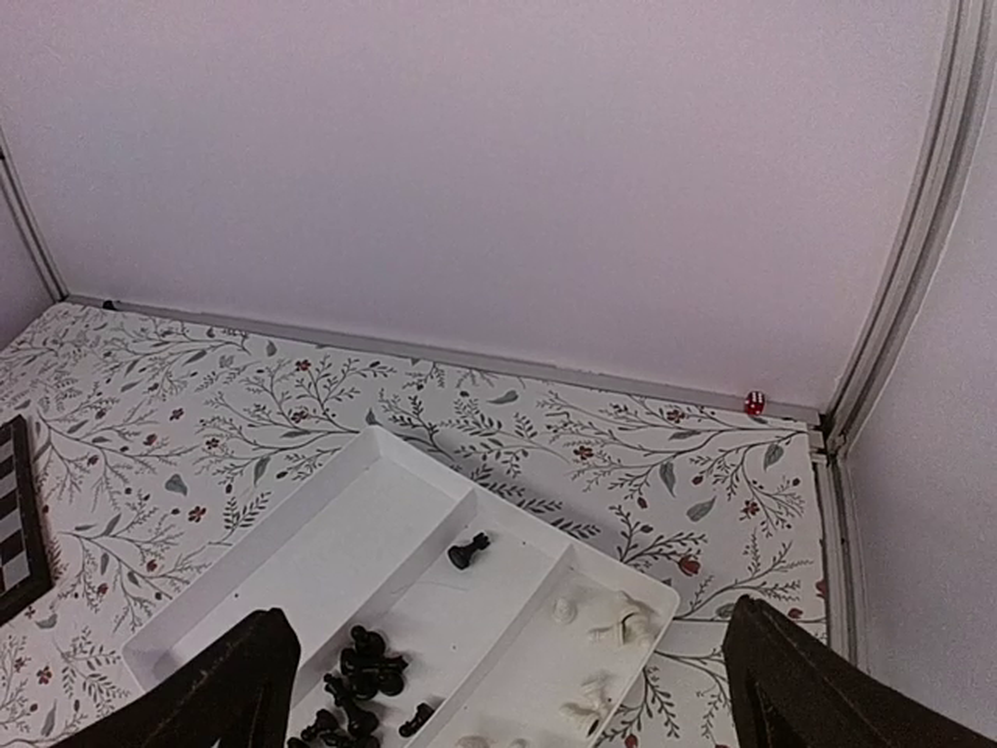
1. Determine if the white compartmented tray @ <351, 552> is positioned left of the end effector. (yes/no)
Yes
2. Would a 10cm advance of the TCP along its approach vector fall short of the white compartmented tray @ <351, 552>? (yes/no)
Yes
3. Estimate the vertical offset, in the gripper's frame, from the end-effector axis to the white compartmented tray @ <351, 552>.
Down by 18.4cm
